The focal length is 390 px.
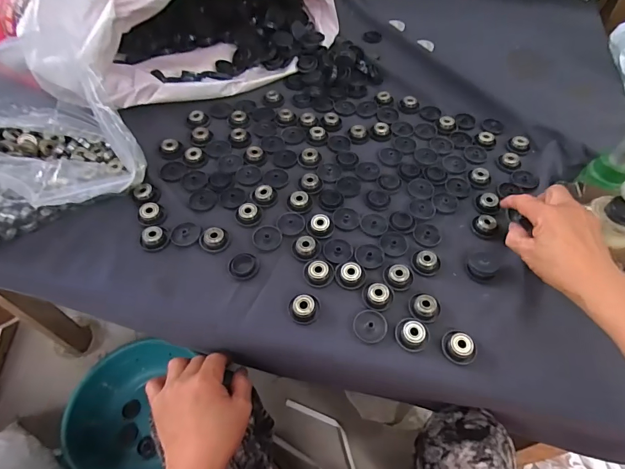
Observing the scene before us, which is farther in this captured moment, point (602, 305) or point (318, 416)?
point (318, 416)

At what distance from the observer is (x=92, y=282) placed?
17.01 inches

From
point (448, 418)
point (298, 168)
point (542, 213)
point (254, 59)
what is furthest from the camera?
point (254, 59)

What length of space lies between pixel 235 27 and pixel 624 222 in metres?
0.65

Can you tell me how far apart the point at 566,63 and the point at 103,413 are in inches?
42.47

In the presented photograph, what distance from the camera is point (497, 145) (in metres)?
0.56

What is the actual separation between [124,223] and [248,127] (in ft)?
0.72

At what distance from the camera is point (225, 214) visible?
481 millimetres

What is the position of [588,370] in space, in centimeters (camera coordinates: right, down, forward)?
(27.4, 13.5, 37.5)

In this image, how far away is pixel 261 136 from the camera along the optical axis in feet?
1.87

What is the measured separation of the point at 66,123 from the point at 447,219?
0.51 meters

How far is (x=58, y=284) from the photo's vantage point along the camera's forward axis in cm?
43.5

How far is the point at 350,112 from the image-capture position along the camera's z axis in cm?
59.7

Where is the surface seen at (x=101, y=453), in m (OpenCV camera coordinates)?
(-0.387, 0.404, 0.740)

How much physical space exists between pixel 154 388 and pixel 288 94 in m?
0.46

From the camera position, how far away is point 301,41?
2.163 feet

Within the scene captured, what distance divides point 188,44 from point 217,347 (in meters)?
0.53

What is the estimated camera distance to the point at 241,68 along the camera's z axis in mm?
639

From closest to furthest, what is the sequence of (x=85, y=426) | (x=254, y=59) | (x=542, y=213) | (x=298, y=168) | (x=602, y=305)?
(x=602, y=305), (x=542, y=213), (x=298, y=168), (x=254, y=59), (x=85, y=426)

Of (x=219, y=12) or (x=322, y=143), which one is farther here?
(x=219, y=12)

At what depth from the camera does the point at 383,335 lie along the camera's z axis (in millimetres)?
392

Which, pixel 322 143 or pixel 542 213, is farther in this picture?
pixel 322 143

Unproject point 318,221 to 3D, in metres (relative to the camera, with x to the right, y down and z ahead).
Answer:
(0.008, -0.015, 0.462)
